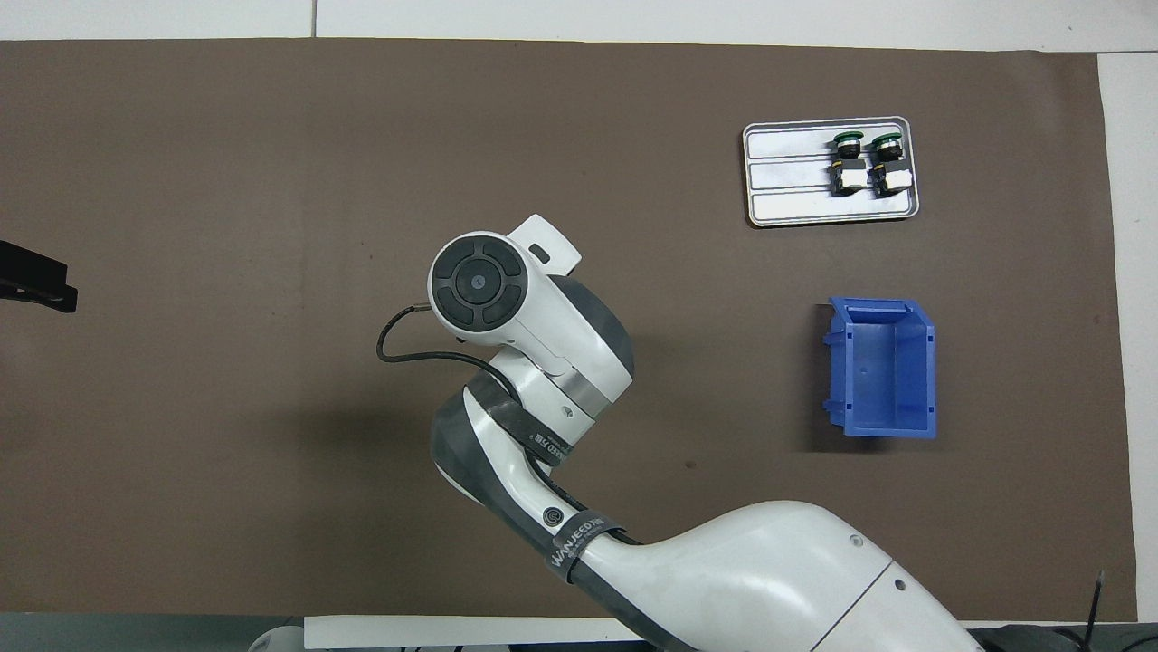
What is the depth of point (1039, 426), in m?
0.844
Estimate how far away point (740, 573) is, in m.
0.359
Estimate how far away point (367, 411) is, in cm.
84.1
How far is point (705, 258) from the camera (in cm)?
85.9
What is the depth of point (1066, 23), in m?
0.893
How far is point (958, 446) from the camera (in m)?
0.843
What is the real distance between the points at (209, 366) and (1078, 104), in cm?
127.1
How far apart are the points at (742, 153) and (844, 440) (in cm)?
42.0
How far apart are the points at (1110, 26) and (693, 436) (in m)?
0.841
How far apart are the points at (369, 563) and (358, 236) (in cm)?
44.1
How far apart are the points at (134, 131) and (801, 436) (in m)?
1.025
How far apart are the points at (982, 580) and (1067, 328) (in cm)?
36.1
